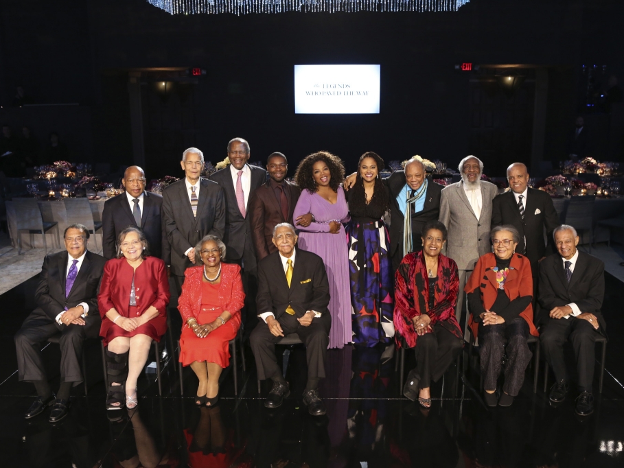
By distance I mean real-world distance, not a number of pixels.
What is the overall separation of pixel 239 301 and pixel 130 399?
100cm

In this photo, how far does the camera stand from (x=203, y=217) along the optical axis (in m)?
5.03

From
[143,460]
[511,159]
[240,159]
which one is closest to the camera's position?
[143,460]

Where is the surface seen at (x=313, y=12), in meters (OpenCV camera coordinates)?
(0.03, -4.72, 12.64)

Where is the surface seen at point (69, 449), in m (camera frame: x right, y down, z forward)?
(-1.48, 1.31, 3.65)

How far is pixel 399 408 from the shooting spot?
4053mm

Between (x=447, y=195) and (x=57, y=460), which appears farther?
(x=447, y=195)

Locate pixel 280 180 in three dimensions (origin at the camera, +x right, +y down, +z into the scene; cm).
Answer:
(-27, -45, 508)

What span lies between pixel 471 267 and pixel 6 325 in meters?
4.47

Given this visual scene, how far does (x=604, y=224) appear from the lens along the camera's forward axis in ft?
26.7

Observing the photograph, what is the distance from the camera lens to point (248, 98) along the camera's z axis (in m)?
13.2

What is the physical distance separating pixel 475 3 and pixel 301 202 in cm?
949

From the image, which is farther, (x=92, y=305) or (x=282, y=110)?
(x=282, y=110)

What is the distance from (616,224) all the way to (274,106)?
7.67 metres

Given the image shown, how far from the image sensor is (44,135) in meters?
13.9

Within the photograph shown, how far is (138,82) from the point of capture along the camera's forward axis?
559 inches

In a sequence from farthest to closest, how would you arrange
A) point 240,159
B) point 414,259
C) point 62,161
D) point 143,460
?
point 62,161 → point 240,159 → point 414,259 → point 143,460

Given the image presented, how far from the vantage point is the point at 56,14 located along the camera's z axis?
50.5 feet

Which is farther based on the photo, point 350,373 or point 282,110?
point 282,110

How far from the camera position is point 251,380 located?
14.8ft

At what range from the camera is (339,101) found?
512 inches

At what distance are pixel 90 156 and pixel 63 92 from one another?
2879 millimetres

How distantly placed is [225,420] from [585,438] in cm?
229
